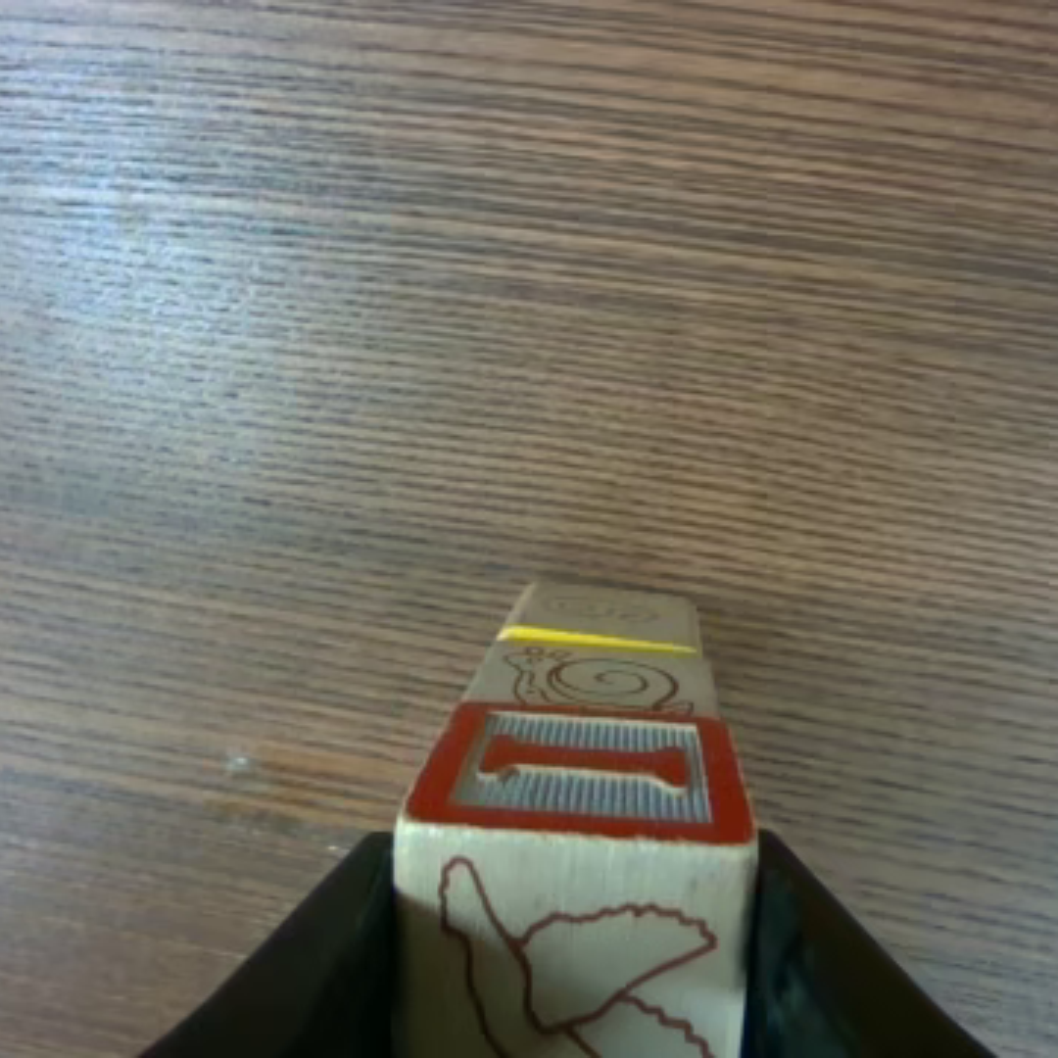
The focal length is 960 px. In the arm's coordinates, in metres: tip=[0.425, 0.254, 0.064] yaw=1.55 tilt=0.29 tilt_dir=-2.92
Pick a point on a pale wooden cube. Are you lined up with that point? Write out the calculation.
Pale wooden cube: at (574, 827)
Spot straight below the gripper: (568, 876)
Gap right in the picture ≈ 0.002 m
Gap up in the picture ≈ 0.012 m
Picture right, in the arm's axes = (cos(yaw), sin(yaw)) = (cos(1.55), sin(1.55)) = (0.021, 1.000)
Picture up, in the arm's axes = (-sin(yaw), cos(yaw)) = (-1.000, 0.021)
Move = gap right × picture right + gap up × picture up = 0.002 × (0.021, 1.000) + 0.012 × (-1.000, 0.021) = (-0.012, 0.002) m
Target = tip + move = (0.425, 0.254) + (-0.012, 0.002) = (0.413, 0.256) m
Distance to move = √((-0.012)² + 0.002²) = 0.012 m
Lined up (within 0.02 m)? 0.012 < 0.02, so yes
